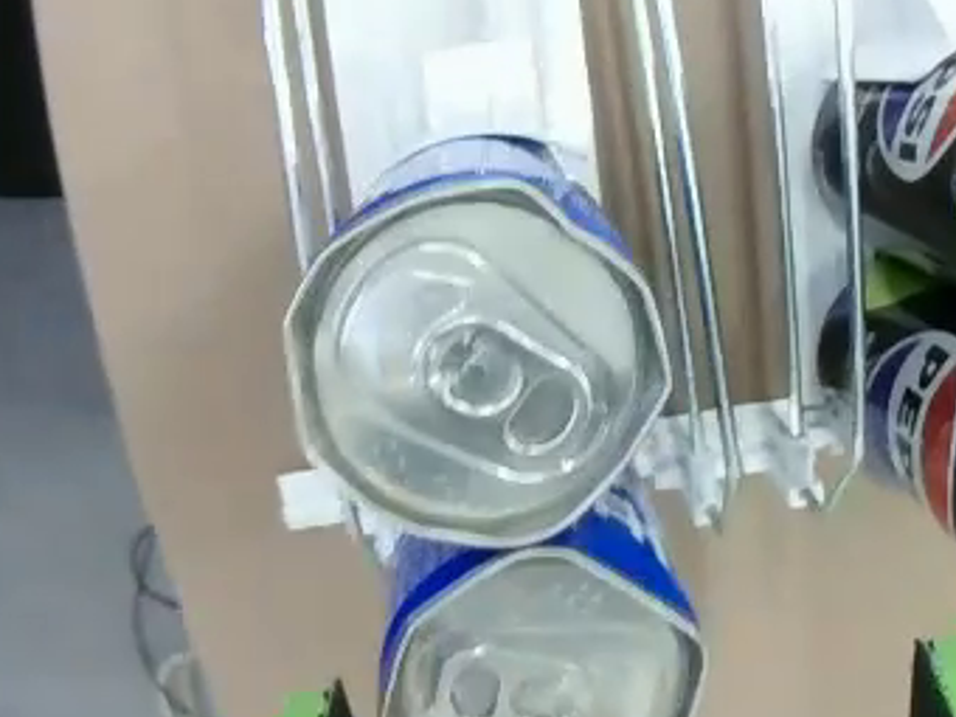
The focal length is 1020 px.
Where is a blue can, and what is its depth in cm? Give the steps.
Position in the image: (541, 664)
Edges: (381, 705), (696, 630)
Size in pixels = sqrt((696 - 381)^2 + (705 - 630)^2) = 324 px
True size ≈ 5.0 cm
Distance = focal length * true size / size in pixels = 1020 * 5.0 / 324 = 15.7 cm
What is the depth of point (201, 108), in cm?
25.6
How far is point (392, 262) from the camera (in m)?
0.134
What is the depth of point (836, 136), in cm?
25.7
